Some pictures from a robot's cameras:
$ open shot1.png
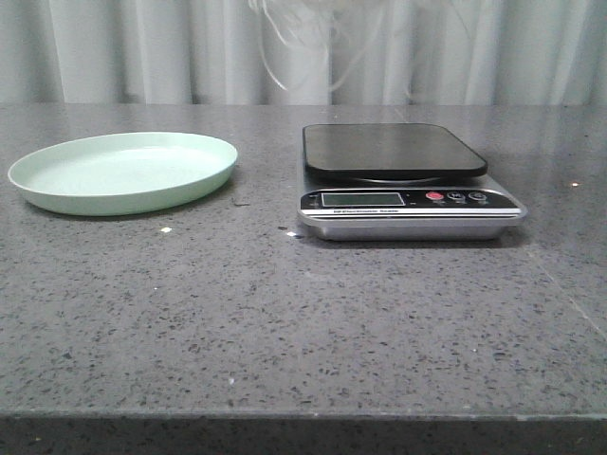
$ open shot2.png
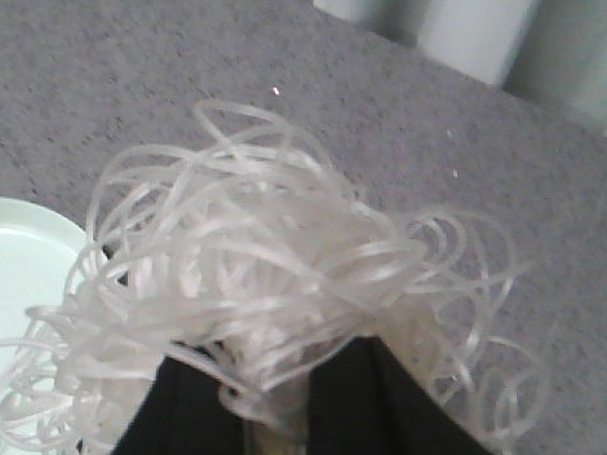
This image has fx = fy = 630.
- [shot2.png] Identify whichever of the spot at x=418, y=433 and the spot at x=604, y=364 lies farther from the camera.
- The spot at x=604, y=364.
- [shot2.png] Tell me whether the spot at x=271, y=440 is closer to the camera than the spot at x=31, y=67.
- Yes.
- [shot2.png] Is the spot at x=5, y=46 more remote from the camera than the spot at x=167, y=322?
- Yes.
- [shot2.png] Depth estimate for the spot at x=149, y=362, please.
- 11.1 cm.
